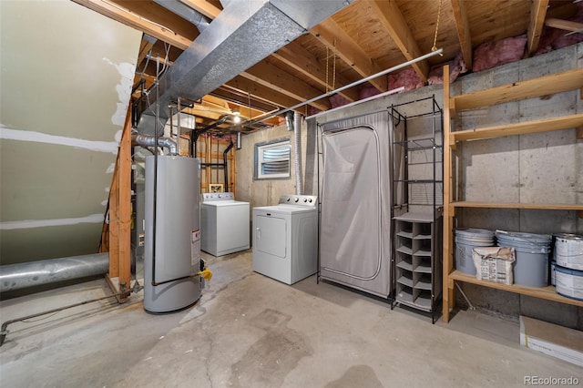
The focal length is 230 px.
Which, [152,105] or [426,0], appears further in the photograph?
[152,105]

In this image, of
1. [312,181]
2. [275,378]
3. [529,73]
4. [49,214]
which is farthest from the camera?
[312,181]

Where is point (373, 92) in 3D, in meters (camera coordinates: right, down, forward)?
(1.05, -1.31, 2.96)

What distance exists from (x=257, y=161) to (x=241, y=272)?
2.27 metres

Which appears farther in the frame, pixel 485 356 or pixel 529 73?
pixel 529 73

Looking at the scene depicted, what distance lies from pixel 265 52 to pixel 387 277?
2234 mm

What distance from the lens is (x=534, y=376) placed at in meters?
1.43

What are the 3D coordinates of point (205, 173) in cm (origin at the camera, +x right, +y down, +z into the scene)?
(-187, -45, 500)

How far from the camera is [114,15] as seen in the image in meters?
1.61

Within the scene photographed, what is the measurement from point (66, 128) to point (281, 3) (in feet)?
6.86

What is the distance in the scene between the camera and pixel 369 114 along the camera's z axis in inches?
91.1

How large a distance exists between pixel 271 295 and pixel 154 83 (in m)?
2.65

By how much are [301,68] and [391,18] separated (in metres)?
0.92

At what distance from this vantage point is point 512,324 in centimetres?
198

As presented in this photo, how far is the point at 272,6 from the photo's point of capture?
4.02 ft

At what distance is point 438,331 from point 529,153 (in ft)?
5.65

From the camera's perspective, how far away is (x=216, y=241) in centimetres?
381

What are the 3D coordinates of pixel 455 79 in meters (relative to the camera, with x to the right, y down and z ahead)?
(1.67, -1.17, 2.35)

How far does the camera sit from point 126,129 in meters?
2.38

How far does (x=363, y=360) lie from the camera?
1.58 m

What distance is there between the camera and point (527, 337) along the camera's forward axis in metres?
1.69

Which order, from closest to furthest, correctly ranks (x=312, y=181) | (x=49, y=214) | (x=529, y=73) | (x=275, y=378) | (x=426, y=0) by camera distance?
1. (x=275, y=378)
2. (x=426, y=0)
3. (x=529, y=73)
4. (x=49, y=214)
5. (x=312, y=181)
